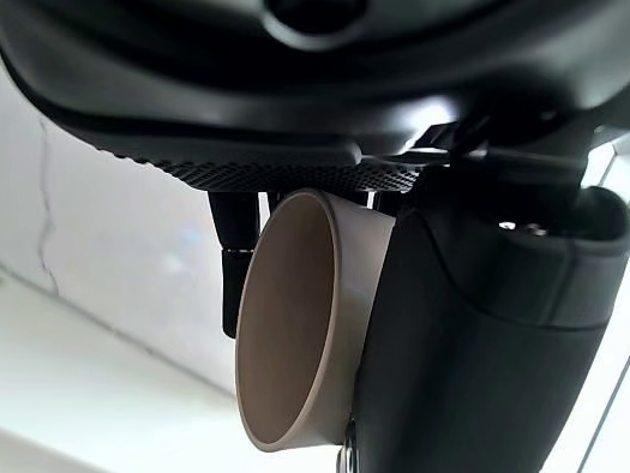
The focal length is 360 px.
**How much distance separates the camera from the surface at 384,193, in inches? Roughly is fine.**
That's 5 in.

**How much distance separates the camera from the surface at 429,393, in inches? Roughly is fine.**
That's 3 in.

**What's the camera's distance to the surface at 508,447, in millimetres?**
Depth: 66 mm.

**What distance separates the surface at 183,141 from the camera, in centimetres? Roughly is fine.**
Approximately 6 cm.

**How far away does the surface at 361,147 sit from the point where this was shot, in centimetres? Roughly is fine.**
It's 6 cm away.

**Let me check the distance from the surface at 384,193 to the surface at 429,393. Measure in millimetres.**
roughly 79 mm

